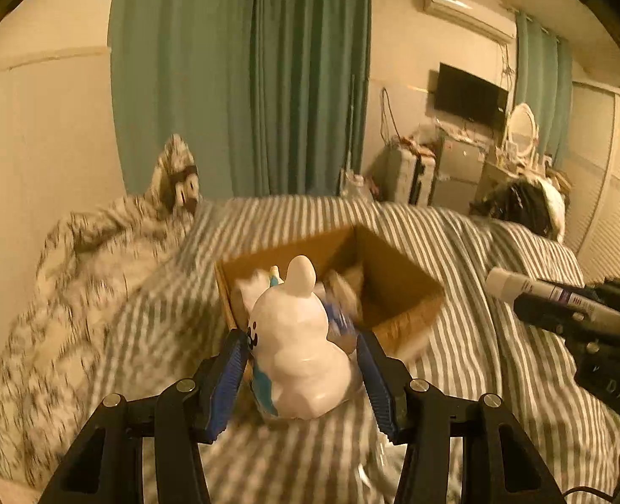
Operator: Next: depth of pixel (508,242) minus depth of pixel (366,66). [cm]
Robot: -126.1 centimetres
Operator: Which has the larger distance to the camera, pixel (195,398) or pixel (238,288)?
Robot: pixel (238,288)
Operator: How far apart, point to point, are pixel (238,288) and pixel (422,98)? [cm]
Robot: 226.0 centimetres
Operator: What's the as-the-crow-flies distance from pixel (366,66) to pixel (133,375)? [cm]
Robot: 233.9 centimetres
